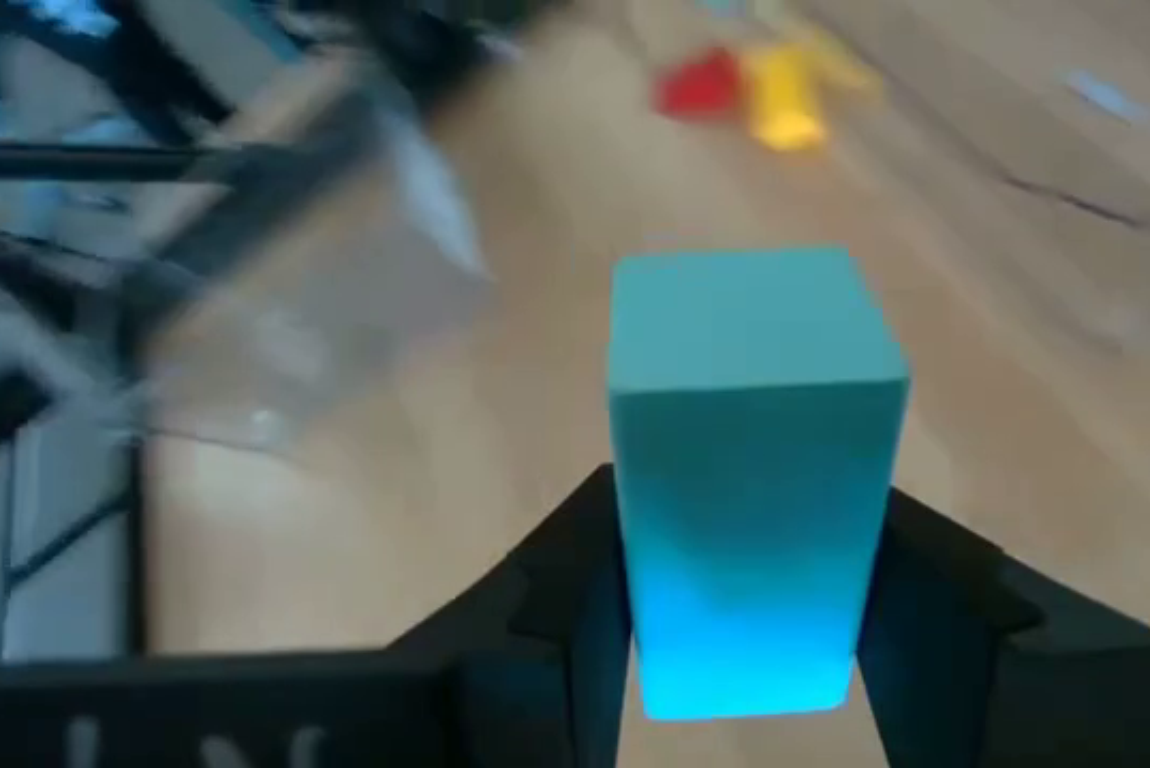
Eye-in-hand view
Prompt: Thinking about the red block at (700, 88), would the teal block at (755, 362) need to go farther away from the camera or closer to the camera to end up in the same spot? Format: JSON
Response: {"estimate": "farther"}

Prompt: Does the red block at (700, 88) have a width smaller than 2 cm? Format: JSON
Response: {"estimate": false}

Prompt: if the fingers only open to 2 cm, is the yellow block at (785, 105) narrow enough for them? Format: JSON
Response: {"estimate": false}

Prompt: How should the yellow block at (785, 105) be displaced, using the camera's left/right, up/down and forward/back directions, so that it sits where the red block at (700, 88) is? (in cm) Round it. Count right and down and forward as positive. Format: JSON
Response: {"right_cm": -5, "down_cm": -3, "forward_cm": 4}

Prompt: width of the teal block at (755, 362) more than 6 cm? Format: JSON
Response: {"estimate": false}

